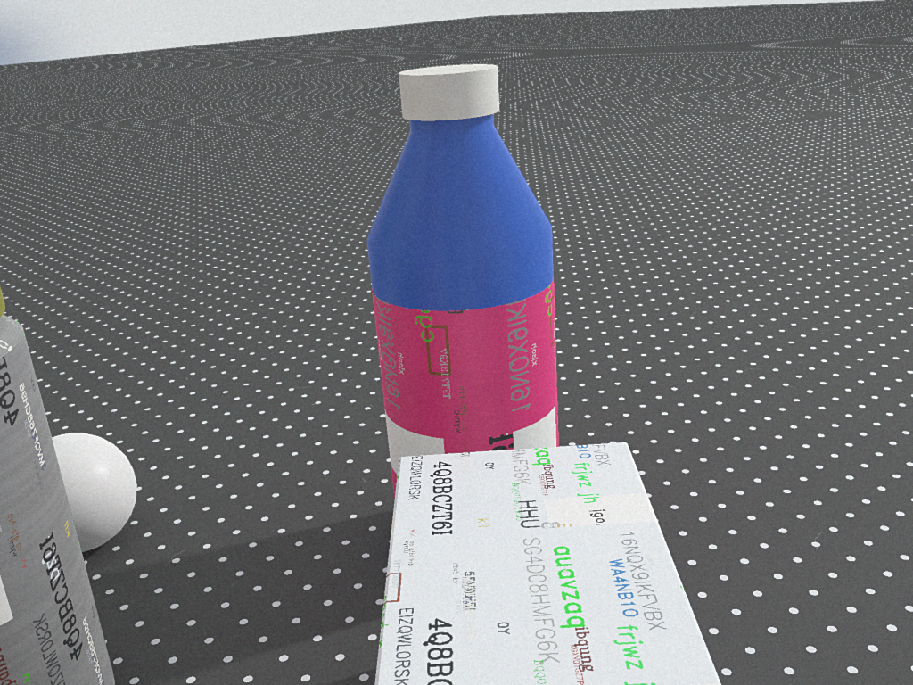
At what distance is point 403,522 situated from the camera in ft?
0.720

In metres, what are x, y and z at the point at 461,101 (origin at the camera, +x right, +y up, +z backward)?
(0.001, 0.070, -0.263)

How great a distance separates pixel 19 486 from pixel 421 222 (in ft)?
0.422

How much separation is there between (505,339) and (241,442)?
0.189 m

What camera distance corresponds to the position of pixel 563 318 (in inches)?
21.32

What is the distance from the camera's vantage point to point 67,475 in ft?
1.050

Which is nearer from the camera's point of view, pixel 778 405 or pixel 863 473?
pixel 863 473

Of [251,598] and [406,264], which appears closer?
[406,264]

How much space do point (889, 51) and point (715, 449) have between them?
1.877 m

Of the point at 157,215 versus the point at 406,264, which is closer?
the point at 406,264

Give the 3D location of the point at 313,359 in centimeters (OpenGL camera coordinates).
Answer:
(-8.1, -0.9, -50.9)

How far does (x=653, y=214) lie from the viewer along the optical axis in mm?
761

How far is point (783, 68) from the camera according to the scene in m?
1.761

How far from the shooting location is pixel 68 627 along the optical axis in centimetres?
23.6

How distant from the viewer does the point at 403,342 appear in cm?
28.1

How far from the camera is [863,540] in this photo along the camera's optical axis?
0.315 metres

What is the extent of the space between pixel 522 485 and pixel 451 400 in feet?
0.185
